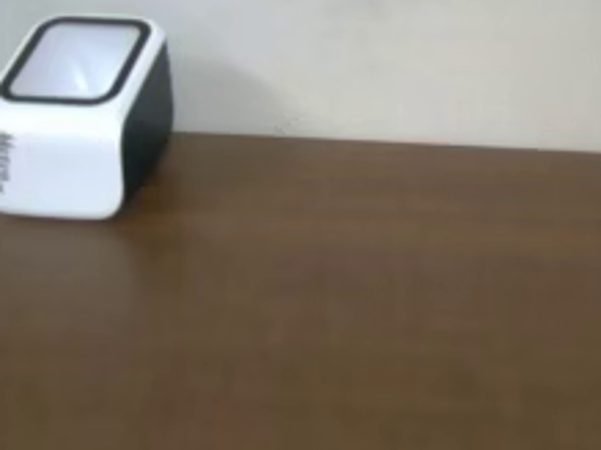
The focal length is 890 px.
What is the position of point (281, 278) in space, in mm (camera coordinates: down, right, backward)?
(29, -8, -481)

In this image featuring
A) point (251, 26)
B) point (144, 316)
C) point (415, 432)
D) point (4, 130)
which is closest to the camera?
point (415, 432)

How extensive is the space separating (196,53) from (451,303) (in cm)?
29.5

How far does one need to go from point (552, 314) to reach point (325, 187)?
0.628ft

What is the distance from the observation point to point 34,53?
58.8 centimetres

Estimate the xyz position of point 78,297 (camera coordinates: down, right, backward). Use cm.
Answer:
(3.7, -11.0, -47.5)

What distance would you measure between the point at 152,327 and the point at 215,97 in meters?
0.257

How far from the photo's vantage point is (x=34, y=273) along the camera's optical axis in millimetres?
501

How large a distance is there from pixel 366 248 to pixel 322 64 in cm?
18.0

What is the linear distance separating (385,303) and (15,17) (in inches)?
14.59

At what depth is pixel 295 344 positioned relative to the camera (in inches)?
16.74

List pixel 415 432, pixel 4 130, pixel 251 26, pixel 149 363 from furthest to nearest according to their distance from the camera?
pixel 251 26 > pixel 4 130 > pixel 149 363 > pixel 415 432

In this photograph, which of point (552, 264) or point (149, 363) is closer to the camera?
point (149, 363)

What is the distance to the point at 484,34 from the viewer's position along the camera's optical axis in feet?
1.945

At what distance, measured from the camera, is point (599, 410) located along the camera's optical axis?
36.7cm

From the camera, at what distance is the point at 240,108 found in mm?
660

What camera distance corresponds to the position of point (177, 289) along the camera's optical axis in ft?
1.569

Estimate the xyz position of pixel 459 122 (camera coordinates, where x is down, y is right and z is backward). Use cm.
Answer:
(-7.3, 11.4, -62.7)

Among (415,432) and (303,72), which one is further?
(303,72)

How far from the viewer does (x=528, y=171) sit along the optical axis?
1.928ft

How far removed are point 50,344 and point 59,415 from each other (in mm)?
55

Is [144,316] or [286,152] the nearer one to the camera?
[144,316]

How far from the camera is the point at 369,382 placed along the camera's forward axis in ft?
1.296
